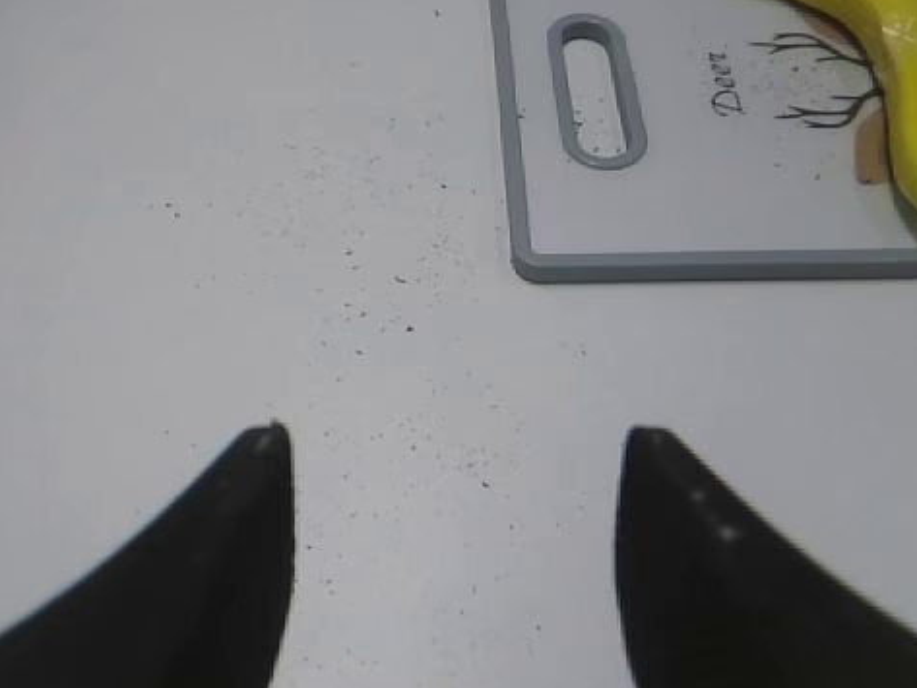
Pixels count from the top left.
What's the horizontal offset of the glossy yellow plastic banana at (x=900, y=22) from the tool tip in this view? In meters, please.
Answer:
0.215 m to the right
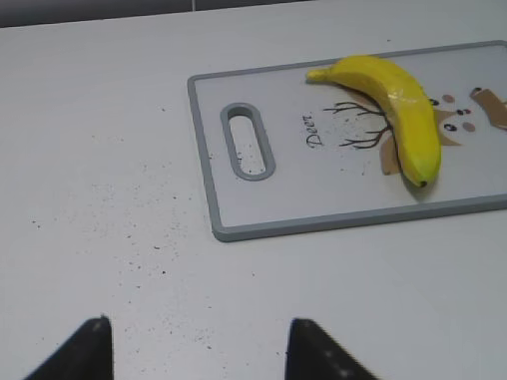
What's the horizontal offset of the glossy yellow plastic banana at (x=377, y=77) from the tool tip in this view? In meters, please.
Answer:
0.177 m to the right
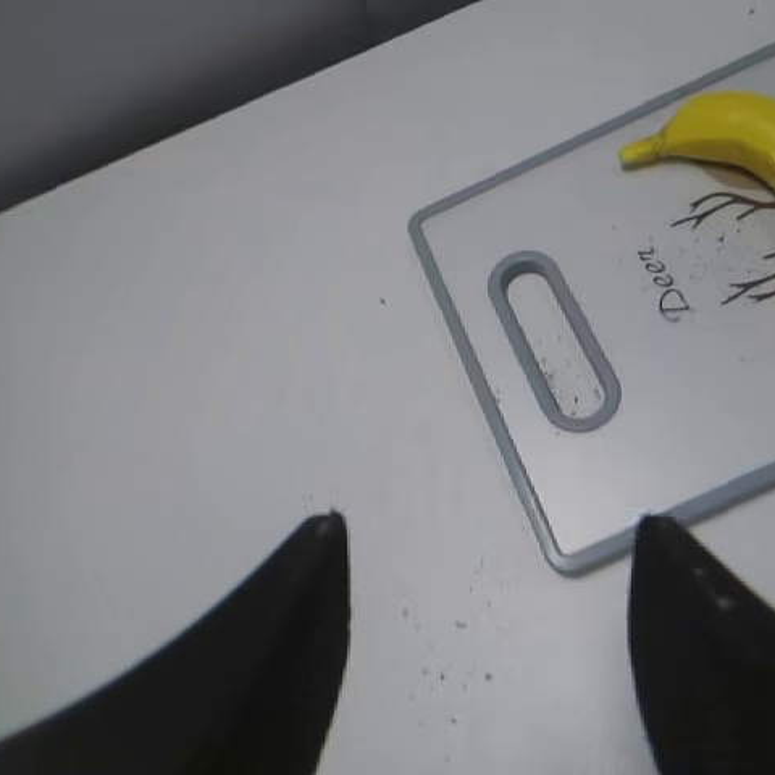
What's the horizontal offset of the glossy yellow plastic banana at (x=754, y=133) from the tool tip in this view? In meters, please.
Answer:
0.137 m to the right
